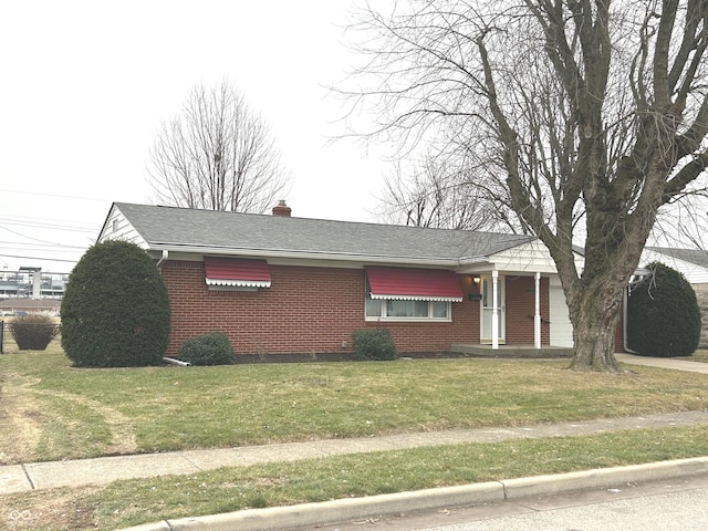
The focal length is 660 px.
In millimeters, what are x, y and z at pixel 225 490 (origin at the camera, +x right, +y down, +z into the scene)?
(-1148, 2005, 5879)

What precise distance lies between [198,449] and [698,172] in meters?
11.8

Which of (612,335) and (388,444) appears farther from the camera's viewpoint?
(612,335)

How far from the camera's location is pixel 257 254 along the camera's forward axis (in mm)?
16719

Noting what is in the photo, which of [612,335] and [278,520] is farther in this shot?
[612,335]

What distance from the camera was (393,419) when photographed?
31.0 ft

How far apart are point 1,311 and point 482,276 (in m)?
56.9

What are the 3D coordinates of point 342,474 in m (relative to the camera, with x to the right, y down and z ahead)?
(-0.12, 2.07, 6.55)

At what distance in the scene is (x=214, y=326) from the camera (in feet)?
54.9

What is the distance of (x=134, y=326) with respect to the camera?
14320 mm

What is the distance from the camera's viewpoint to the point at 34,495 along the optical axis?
574cm

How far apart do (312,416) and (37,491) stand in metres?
4.18

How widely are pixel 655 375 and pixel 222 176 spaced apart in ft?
81.1

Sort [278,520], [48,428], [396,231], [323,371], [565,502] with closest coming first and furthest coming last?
1. [278,520]
2. [565,502]
3. [48,428]
4. [323,371]
5. [396,231]

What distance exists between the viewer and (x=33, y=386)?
11672 millimetres

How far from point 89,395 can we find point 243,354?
6699mm

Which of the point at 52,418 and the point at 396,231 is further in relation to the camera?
the point at 396,231

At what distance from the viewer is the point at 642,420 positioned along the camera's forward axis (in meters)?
10.6

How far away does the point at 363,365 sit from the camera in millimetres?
15359

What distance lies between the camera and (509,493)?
252 inches

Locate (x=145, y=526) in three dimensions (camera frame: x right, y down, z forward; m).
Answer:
(-1.54, 1.93, 4.89)

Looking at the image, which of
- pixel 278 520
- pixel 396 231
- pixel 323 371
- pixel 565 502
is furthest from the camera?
pixel 396 231

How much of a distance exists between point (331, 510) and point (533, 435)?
14.6ft
